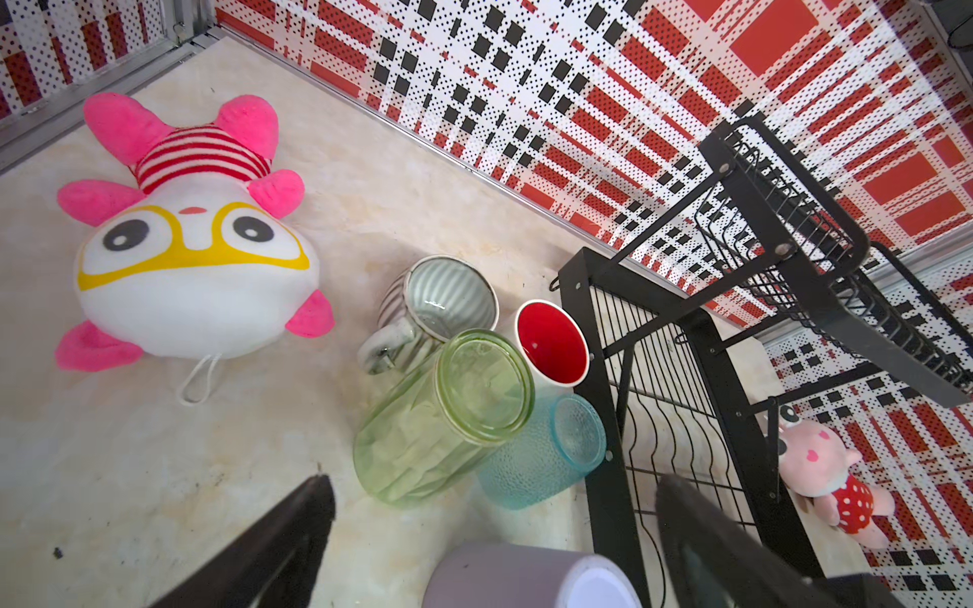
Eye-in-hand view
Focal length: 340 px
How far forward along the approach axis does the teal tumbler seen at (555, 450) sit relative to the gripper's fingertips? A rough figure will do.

4 in

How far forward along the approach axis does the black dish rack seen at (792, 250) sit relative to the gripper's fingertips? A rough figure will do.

7 in

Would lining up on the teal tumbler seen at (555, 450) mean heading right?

yes

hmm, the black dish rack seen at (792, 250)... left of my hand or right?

right

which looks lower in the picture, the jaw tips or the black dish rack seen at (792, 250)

the jaw tips

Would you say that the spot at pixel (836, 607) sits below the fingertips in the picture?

yes

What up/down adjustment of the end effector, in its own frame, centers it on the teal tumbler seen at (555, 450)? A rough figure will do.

4 in down

